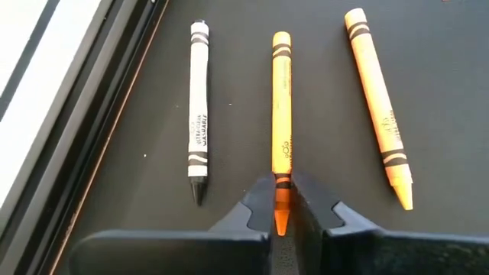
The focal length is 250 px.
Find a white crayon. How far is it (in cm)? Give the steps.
Pixel: (198, 107)
Edges: (197, 205), (198, 20)
Apparent size = √((198 − 197)² + (205 − 20)²) = 185 px
Actual size ≈ 9.0 cm
Distance from the camera = focal length × actual size / apparent size = 250 × 9.0 / 185 = 12.2 cm
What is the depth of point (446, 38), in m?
0.113
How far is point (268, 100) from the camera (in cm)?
11.8
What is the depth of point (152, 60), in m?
0.131
